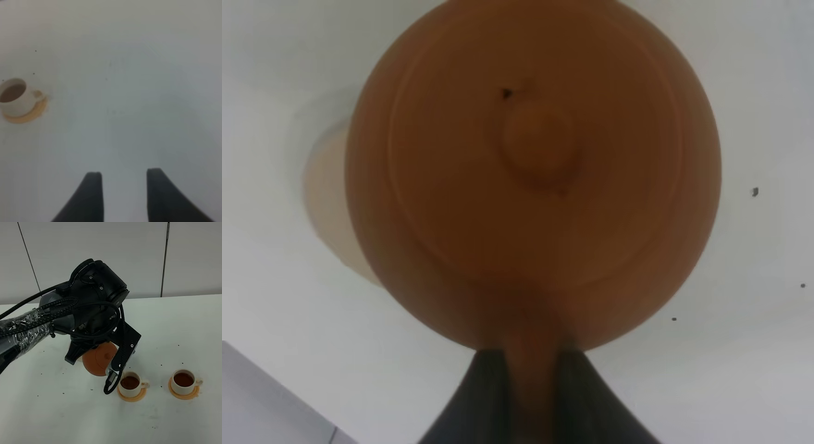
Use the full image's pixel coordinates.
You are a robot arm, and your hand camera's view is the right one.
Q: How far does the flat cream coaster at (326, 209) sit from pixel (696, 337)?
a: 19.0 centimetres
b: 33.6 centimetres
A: a
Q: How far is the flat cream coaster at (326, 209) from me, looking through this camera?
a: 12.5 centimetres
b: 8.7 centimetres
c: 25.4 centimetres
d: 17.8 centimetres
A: c
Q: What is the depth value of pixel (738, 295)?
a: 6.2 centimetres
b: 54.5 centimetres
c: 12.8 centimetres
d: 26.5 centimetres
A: d
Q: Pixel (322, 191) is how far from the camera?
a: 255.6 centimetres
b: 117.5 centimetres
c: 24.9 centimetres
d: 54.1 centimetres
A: c
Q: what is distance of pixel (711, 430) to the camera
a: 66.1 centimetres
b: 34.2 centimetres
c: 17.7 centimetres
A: b
